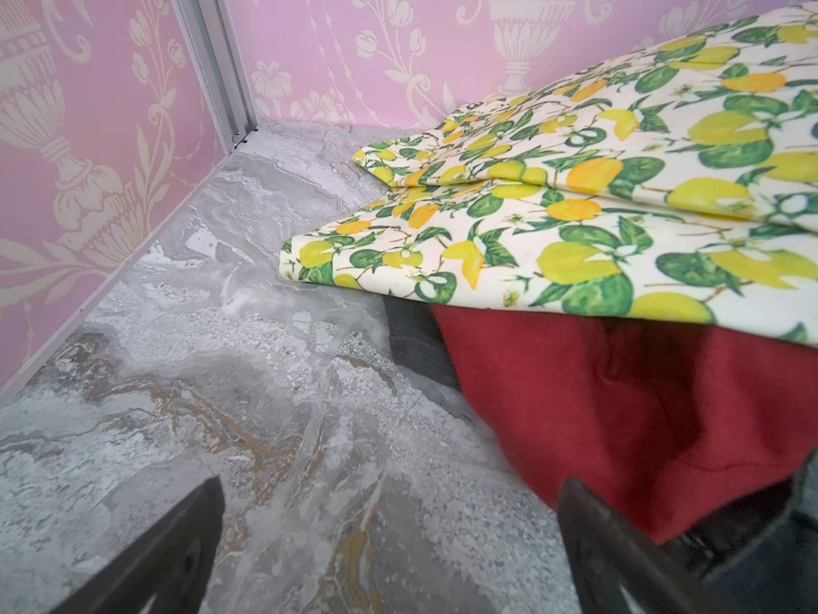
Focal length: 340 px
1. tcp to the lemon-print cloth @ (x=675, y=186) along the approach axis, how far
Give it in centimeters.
The lemon-print cloth @ (x=675, y=186) is 7.7 centimeters ahead.
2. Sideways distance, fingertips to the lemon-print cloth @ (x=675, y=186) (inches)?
4.5 inches to the right.
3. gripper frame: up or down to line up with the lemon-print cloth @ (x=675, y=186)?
It's up in the gripper's frame.
